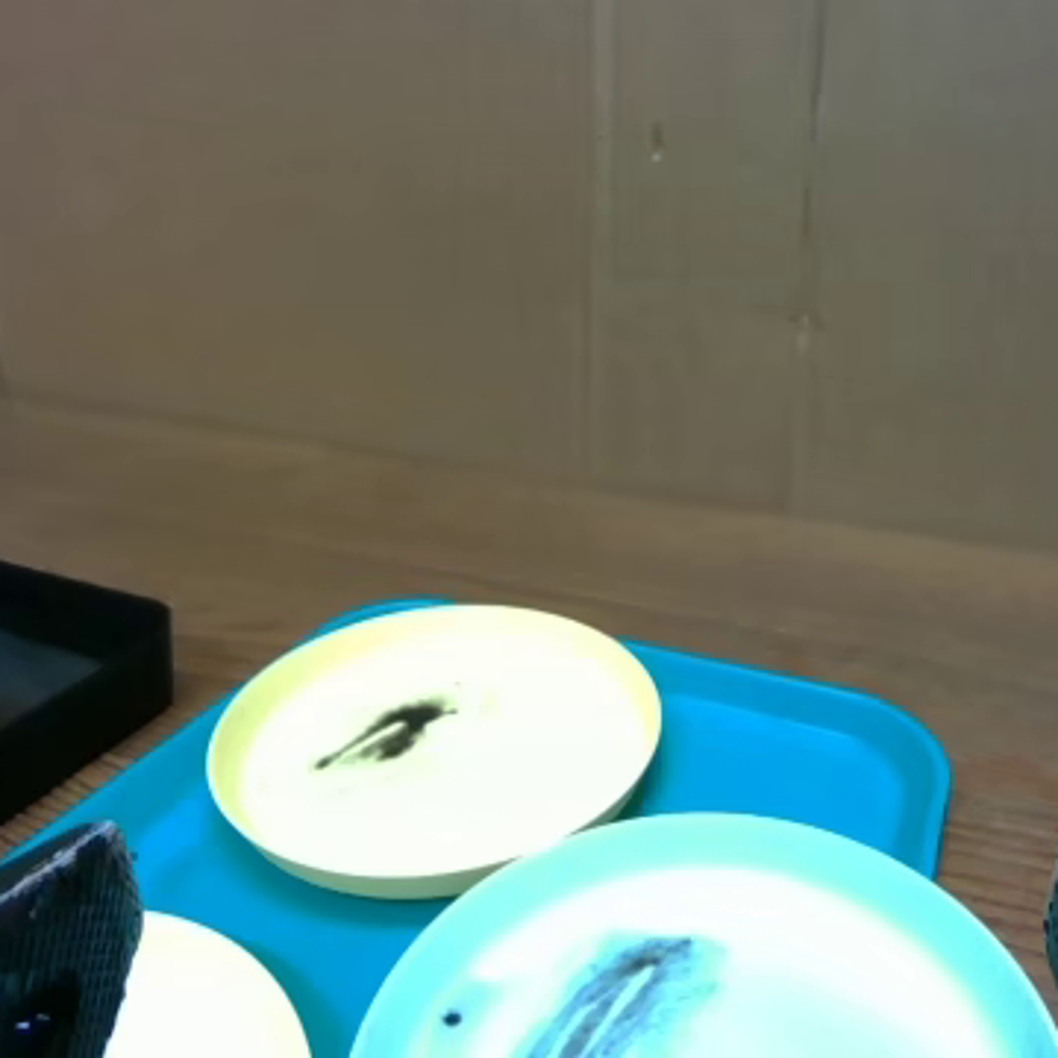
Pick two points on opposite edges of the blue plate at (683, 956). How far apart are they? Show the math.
Physical span ≈ 16.8 cm
Opposite edges: (421, 936), (991, 936)
Apparent span = 991 − 421 = 570 px
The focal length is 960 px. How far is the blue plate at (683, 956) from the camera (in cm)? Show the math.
Depth = focal length × physical span / apparent span = 960 × 16.8 / 570 = 28.3 cm
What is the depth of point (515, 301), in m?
0.674
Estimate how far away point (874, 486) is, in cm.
61.0
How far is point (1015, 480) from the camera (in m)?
0.571
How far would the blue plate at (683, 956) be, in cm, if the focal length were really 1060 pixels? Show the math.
Depth = focal length × physical span / apparent span = 1060 × 16.8 / 570 = 31.2 cm
